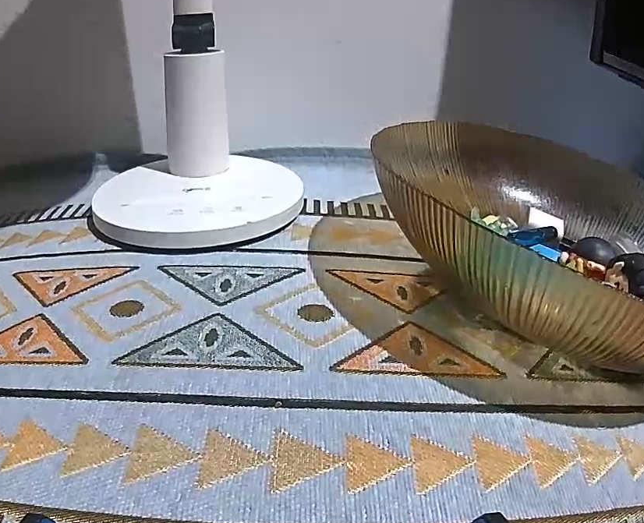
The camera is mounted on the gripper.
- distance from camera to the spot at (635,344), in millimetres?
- Somewhere near 169 millimetres.
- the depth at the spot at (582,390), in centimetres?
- Estimated at 21.3 centimetres.
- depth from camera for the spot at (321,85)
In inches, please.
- That's 16.2 inches.
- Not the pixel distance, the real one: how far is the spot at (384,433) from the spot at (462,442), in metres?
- It's about 0.033 metres.
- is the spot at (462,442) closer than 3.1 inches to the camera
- no
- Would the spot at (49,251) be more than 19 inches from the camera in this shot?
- no
